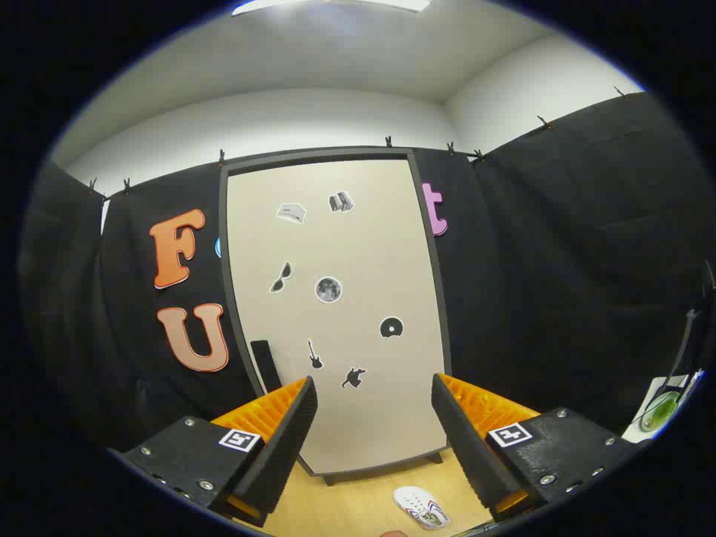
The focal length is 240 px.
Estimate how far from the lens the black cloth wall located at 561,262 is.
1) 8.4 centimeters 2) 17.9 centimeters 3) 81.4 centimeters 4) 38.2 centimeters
3) 81.4 centimeters
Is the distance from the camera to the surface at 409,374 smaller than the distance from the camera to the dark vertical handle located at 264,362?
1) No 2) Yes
1) No
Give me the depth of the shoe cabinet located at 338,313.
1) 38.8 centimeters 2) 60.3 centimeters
1) 38.8 centimeters
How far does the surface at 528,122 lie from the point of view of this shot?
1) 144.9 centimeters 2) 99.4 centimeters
2) 99.4 centimeters
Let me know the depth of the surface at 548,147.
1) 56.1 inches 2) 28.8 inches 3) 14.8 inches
2) 28.8 inches
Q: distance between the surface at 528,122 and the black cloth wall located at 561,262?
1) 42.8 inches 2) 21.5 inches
1) 42.8 inches
